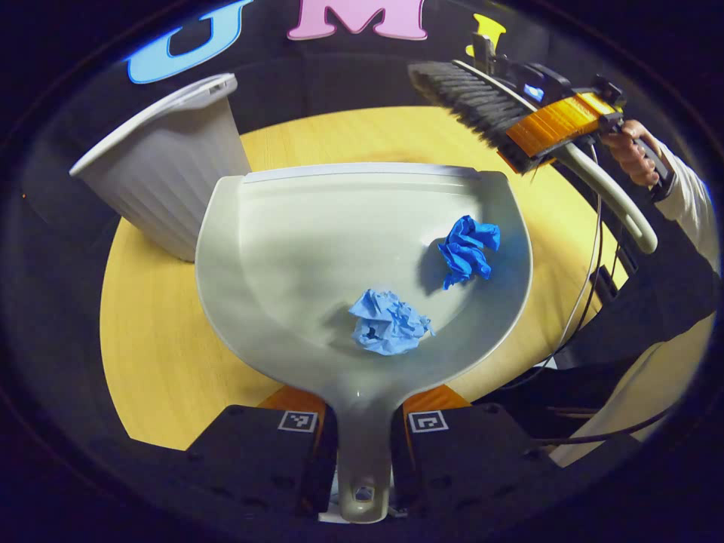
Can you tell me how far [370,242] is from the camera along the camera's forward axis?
0.496 ft

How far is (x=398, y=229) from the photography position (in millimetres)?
152

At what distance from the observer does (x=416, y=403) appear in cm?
8.9

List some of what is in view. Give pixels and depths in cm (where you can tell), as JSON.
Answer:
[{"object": "garbage bin", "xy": [169, 173]}, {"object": "dustpan", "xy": [331, 249], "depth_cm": 15.1}]

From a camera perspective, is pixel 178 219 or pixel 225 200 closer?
pixel 225 200

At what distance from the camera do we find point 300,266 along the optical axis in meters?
0.15

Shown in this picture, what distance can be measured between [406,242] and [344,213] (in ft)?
0.15

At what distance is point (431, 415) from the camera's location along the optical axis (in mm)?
72

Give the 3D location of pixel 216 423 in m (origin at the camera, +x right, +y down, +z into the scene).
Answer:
(-0.053, 0.063, 0.059)

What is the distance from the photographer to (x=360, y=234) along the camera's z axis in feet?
0.50

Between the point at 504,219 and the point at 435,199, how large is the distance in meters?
0.05

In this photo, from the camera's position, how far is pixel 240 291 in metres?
0.14

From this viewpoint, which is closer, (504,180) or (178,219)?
(504,180)

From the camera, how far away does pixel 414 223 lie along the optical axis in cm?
15.2

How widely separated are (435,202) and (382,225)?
42mm

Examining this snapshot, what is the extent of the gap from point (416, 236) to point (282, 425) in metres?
0.14

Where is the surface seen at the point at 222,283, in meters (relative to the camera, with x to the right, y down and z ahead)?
(-0.085, 0.008, 0.130)
